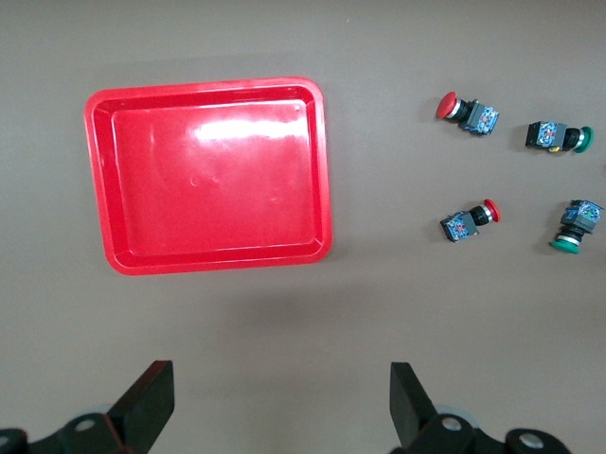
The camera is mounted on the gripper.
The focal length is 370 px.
Operator: Calculate the tool-frame translation, excluding approach, that aligns the gripper with the red tray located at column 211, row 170.
Robot: left by 130 mm, up by 118 mm
Operator: How far should the end effector advance along its axis to be level with the red tray?
Robot: 391 mm
